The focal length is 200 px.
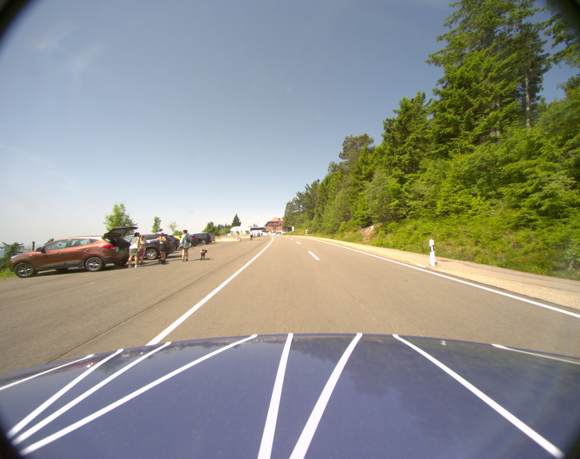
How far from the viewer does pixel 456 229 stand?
12.1m

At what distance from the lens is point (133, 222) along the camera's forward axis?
20379 millimetres

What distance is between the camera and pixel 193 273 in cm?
848

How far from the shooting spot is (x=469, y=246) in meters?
10.1

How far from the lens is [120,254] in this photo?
1021cm

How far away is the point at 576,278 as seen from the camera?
6.07 m

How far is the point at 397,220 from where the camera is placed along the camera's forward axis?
65.0 ft

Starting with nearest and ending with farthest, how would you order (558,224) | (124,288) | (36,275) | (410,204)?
1. (124,288)
2. (558,224)
3. (36,275)
4. (410,204)

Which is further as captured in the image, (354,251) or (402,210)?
(402,210)

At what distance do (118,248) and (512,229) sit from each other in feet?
62.3

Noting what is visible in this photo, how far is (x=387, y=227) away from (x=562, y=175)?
502 inches

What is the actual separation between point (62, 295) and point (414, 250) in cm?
1644

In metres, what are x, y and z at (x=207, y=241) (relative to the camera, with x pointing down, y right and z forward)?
(1.28, -11.37, 27.62)

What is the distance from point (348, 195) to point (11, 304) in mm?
35404

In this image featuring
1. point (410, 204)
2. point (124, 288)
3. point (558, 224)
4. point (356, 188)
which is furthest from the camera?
point (356, 188)

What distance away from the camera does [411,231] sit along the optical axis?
1569 centimetres

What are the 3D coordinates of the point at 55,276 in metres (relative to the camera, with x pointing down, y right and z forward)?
(2.09, -11.18, 9.65)

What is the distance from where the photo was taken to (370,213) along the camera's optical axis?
21.5 metres

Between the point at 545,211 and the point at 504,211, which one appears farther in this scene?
the point at 504,211

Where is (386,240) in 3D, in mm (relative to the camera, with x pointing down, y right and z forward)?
(742, 7825, 16696)

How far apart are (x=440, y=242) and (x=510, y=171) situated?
4.59m

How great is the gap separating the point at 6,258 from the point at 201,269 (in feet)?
409

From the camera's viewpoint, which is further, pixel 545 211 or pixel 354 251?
pixel 354 251
